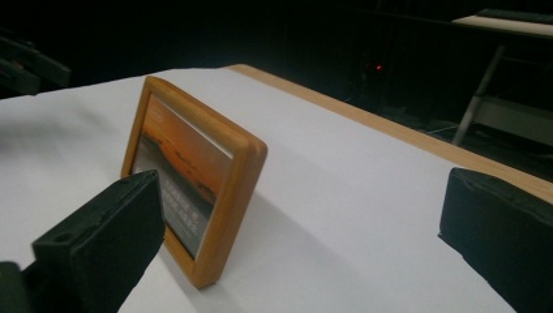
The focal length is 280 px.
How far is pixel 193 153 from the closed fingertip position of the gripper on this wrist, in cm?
13.6

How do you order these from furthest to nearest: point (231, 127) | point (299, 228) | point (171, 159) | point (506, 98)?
point (506, 98)
point (299, 228)
point (171, 159)
point (231, 127)

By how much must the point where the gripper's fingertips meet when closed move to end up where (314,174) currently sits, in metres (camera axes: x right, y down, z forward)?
(0.039, 0.015, 0.238)

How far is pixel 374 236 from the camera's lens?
0.272 metres

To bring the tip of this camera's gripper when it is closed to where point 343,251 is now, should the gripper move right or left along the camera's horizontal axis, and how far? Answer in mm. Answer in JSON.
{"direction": "right", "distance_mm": 52}

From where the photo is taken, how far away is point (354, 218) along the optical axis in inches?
11.45

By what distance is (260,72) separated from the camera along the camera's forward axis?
681mm

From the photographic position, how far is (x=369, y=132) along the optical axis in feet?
1.473

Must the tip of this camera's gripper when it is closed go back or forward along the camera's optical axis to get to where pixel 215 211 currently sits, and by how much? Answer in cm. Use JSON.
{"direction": "forward", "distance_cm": 9.3}

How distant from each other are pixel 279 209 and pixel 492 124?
1.593 m

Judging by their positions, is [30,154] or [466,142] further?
[466,142]

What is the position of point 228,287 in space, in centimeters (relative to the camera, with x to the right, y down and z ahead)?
(-3.7, 10.3, 22.1)

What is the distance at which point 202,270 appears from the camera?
8.29 inches

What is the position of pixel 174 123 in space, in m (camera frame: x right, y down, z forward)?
(-0.088, -0.029, 0.245)

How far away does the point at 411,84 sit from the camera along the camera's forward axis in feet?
6.306

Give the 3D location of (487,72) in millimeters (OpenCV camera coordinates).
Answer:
(1008, -401, 1343)

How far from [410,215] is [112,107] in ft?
1.541

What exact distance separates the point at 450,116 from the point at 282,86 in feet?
5.612

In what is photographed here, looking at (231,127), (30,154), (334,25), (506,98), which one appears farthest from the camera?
(506,98)

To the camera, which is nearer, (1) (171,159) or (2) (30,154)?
(1) (171,159)

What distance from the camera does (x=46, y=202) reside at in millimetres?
284

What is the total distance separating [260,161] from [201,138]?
53 millimetres

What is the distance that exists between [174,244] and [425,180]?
298mm

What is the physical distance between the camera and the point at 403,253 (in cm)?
25.7

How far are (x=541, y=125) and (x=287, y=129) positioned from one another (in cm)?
148.4

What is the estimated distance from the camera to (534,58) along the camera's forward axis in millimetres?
1466

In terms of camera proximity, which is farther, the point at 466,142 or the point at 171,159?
the point at 466,142
